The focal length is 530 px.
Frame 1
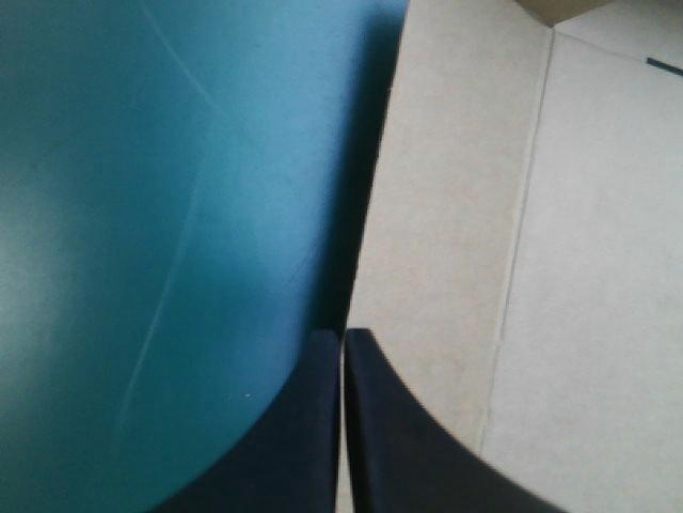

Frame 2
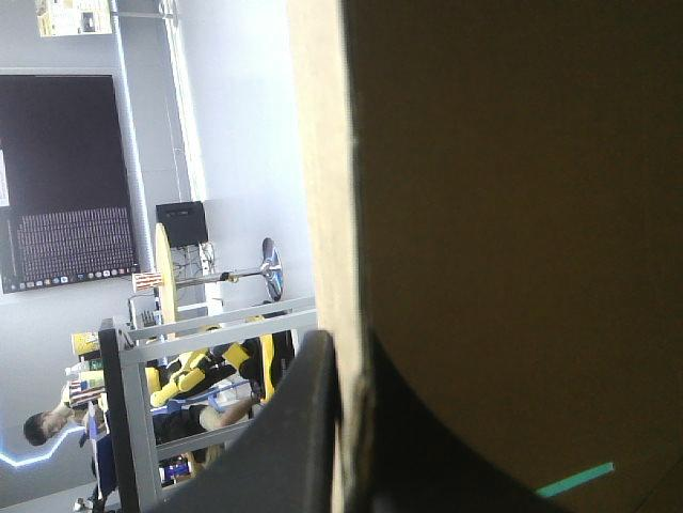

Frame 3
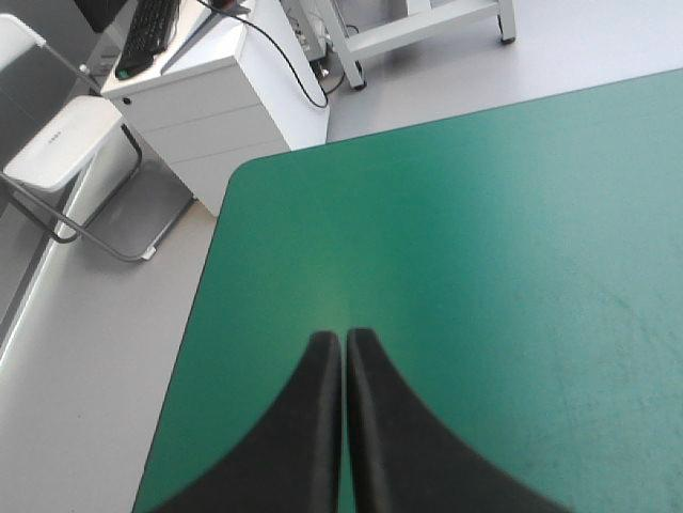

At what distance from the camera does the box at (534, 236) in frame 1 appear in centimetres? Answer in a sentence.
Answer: Measured from the camera, the box at (534, 236) in frame 1 is 27.0cm away.
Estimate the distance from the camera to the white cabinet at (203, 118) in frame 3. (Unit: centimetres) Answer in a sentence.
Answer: The scene depth at the white cabinet at (203, 118) in frame 3 is 138.9cm.
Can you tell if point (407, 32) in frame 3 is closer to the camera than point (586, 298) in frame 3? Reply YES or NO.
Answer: NO
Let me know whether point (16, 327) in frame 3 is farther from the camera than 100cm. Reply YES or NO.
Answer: YES
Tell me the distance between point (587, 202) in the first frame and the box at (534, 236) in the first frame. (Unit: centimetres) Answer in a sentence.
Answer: The vector from point (587, 202) in the first frame to the box at (534, 236) in the first frame has a length of 3.6cm.
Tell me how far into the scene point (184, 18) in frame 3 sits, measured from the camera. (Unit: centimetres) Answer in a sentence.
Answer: From the lens, point (184, 18) in frame 3 is about 141.0cm away.
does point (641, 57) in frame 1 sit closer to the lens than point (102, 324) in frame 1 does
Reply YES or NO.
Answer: NO
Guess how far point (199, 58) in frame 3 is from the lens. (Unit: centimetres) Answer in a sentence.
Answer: The range from the camera to point (199, 58) in frame 3 is 128.3cm.
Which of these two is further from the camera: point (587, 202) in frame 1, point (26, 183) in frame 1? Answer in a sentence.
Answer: Checking point (587, 202) in frame 1 against point (26, 183) in frame 1, the farther from the camera turns out to be point (587, 202) in frame 1.
